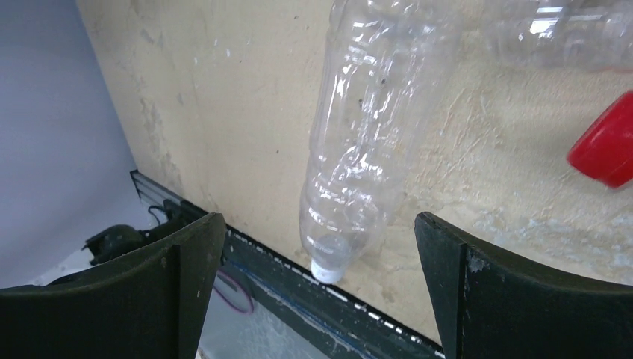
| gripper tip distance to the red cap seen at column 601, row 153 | 107 millimetres. |
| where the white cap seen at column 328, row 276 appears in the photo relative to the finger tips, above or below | Below. |
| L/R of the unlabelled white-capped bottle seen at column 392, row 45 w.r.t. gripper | Right. |
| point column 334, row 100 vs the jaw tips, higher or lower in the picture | Higher. |
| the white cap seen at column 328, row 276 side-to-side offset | Right: 7 millimetres. |
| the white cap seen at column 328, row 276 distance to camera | 261 millimetres. |
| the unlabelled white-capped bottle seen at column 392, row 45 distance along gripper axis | 103 millimetres. |
